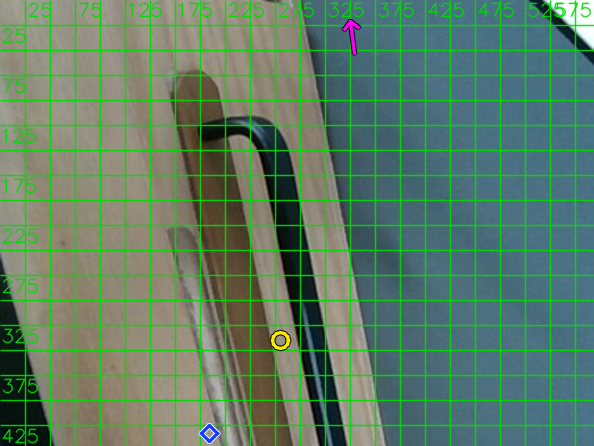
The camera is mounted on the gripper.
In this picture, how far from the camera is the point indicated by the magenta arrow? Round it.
35 cm

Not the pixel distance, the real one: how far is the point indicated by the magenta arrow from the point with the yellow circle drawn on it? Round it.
18 cm

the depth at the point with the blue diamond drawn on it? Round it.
22 cm

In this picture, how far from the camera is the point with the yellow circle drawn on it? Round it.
28 cm

